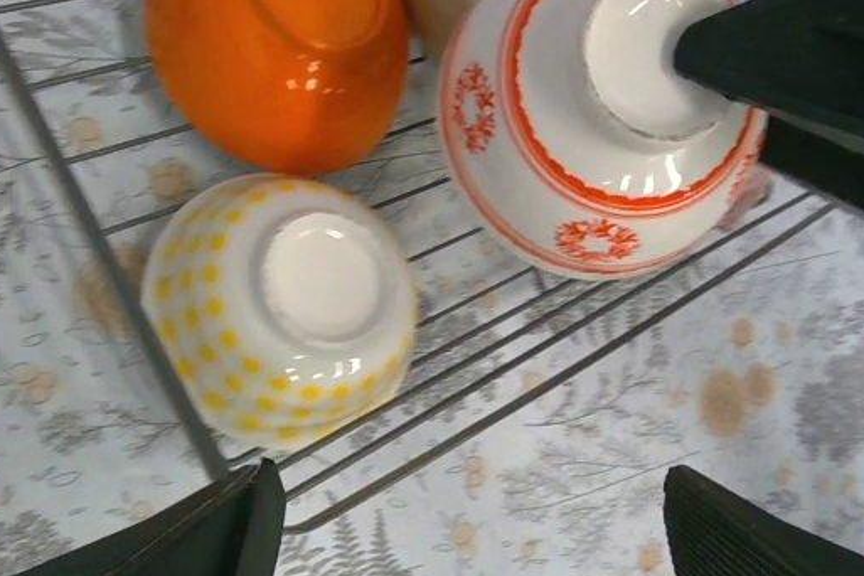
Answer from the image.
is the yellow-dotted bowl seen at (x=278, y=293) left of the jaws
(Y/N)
Y
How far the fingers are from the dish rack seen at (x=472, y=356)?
24.7 cm
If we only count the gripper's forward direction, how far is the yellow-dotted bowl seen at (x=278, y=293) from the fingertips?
11.4 cm
